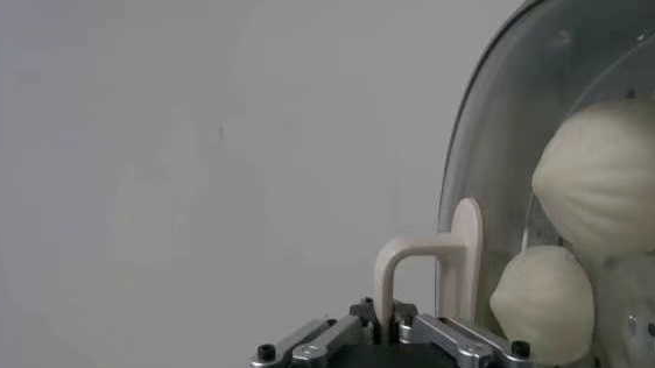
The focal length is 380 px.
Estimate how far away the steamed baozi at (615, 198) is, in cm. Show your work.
Actual size ~ 7.4 cm
Edge pixels: (615, 101), (615, 255)
Apparent size = 255 - 101 = 154 px
Depth = focal length * actual size / apparent size = 380 * 7.4 / 154 = 18.3 cm
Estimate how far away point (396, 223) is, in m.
0.48
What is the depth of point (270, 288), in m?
0.48
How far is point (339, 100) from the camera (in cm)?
47.0
